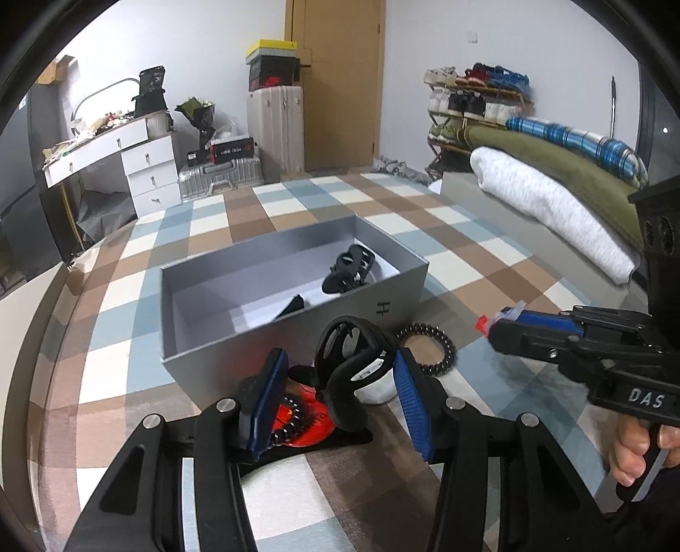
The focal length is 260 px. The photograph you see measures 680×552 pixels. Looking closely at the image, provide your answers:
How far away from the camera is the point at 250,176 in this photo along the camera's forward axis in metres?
1.288

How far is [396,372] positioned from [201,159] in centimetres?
154.9

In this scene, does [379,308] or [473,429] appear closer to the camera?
[473,429]

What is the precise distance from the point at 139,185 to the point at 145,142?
0.275 meters

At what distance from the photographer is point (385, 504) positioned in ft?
0.363

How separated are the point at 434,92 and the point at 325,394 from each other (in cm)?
181.4

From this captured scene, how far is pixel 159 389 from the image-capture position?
15.8 centimetres

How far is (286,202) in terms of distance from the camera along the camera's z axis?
17.13 inches

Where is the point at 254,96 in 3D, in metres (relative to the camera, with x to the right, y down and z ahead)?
(-0.545, -1.230, 1.260)

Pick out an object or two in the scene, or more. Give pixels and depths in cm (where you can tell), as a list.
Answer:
- black spiral hair tie [429, 348]
- grey box [293, 297]: 22.8 cm
- checked bed cover [489, 271]: 29.4 cm

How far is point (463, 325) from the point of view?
222 millimetres

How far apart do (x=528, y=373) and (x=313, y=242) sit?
0.229m

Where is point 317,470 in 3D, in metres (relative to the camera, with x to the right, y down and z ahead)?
(-0.013, 0.107, 0.128)

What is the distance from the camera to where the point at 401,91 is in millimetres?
1720

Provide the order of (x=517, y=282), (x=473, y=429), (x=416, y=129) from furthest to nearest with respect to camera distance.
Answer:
1. (x=416, y=129)
2. (x=517, y=282)
3. (x=473, y=429)

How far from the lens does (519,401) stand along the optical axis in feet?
0.517

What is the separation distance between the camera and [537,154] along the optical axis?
26.3 centimetres

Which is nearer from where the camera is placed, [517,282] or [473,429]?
[473,429]
